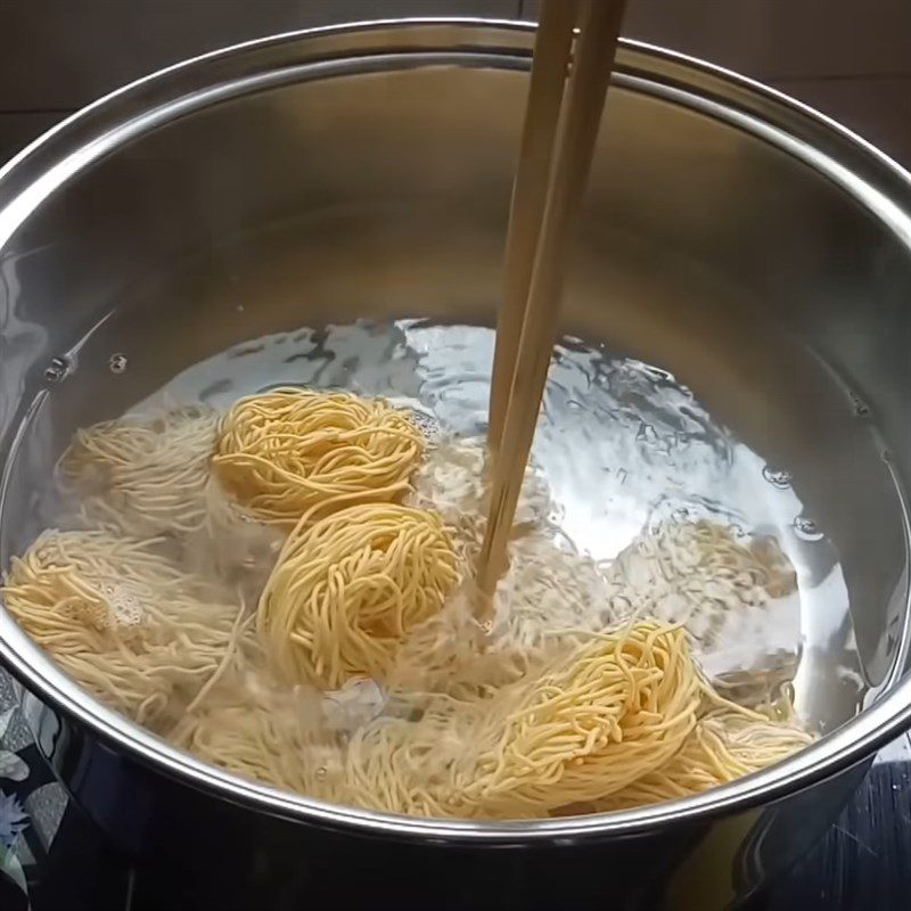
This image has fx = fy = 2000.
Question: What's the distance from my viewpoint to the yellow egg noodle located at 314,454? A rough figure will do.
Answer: Around 660 millimetres.

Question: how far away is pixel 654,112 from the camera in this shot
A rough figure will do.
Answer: Around 692 millimetres.

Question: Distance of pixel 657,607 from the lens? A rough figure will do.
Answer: Around 653 millimetres.

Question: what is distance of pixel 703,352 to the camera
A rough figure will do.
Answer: Around 730 millimetres.

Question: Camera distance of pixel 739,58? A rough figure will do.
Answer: Around 828 millimetres.

